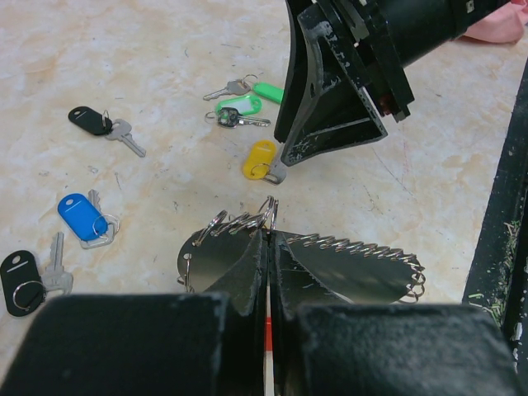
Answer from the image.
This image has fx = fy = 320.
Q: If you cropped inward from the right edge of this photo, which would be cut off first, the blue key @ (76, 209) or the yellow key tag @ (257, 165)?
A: the yellow key tag
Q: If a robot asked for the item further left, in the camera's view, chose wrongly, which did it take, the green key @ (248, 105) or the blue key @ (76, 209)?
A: the green key
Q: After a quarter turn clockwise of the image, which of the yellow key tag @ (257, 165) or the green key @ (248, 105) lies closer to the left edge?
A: the yellow key tag
